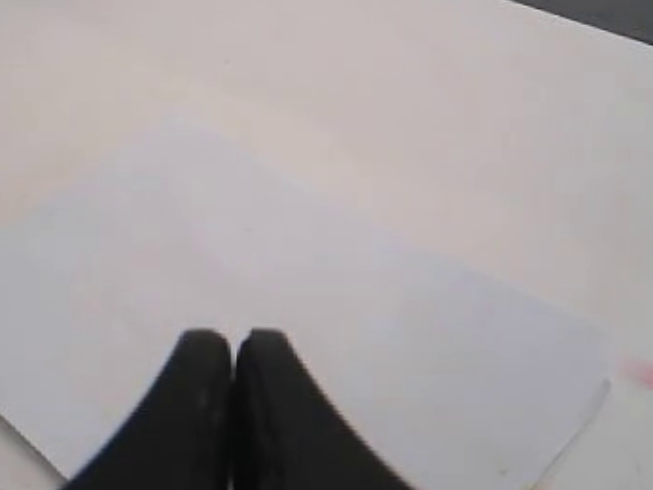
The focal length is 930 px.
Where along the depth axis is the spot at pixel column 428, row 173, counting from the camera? 58.1 cm
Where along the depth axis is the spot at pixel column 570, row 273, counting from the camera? 51.9 cm
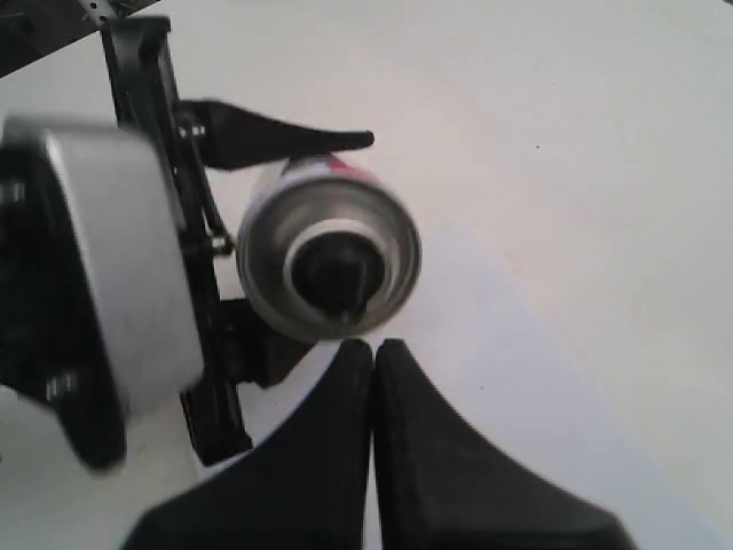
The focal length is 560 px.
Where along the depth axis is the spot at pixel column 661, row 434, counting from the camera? 29.2 cm
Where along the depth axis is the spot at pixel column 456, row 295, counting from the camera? 37.1 cm
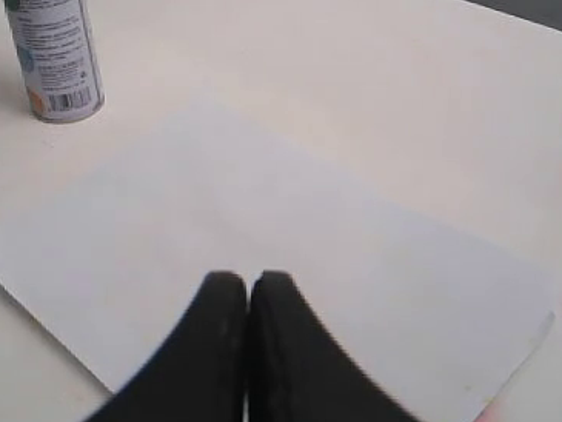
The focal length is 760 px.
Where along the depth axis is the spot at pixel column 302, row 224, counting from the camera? 50.8 cm
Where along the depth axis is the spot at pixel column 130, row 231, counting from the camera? 50.2 cm
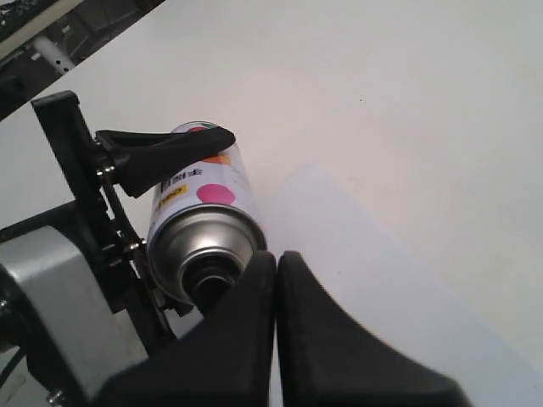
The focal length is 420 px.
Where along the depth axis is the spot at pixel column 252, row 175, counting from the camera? 45.4 cm
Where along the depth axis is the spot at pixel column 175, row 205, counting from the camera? 21.3 cm
